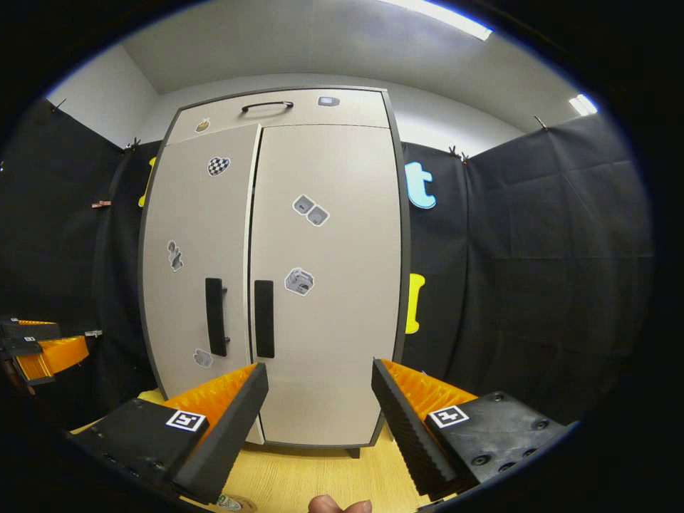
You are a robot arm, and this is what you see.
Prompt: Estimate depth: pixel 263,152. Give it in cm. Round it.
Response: Approximately 36 centimetres.

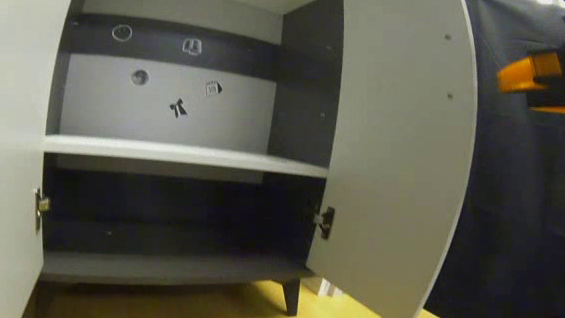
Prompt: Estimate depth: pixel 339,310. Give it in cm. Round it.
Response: Approximately 61 centimetres.

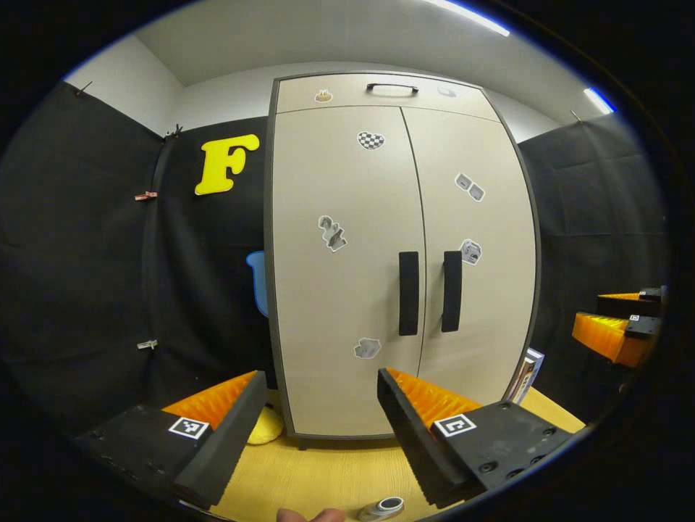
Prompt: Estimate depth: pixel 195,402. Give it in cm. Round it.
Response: Approximately 8 centimetres.

